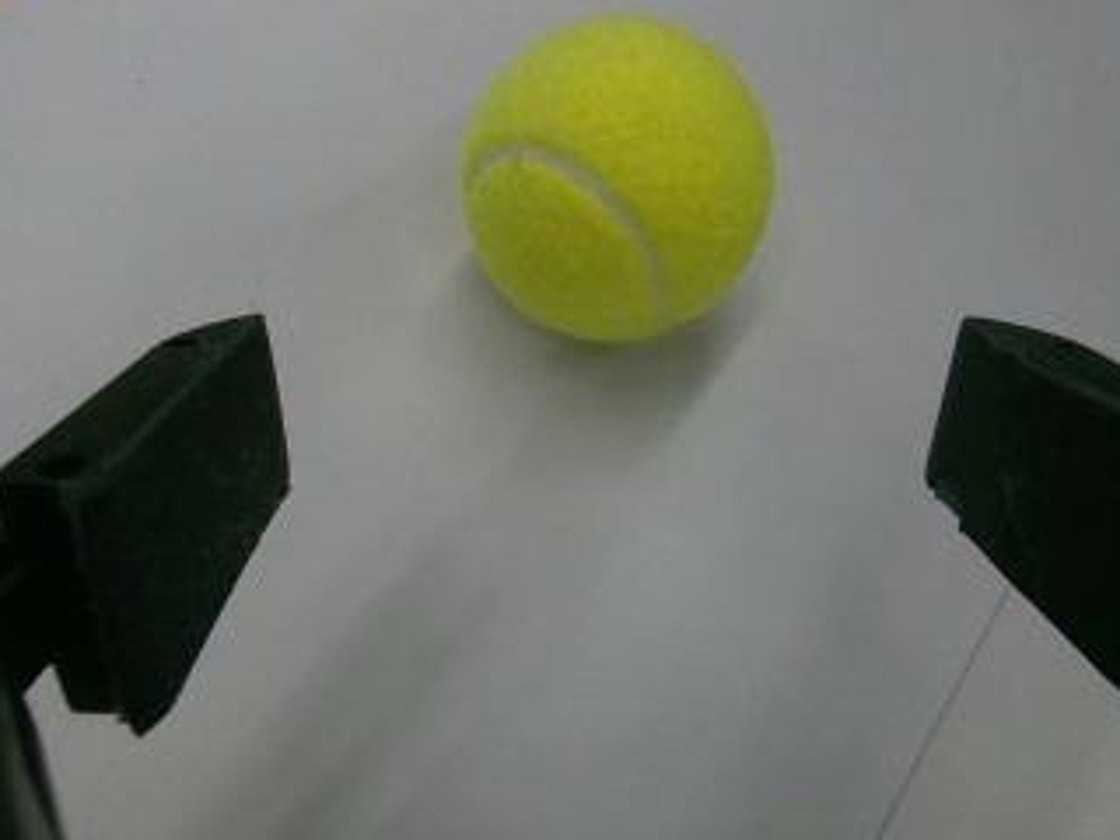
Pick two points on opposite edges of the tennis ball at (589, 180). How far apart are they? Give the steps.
Actual size ≈ 6.3 cm
Endpoints: (463, 180), (775, 180)
Size in pixels = 775 - 463 = 312 px
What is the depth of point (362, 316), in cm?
18.3
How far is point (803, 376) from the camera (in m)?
0.19
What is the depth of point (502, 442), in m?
0.17
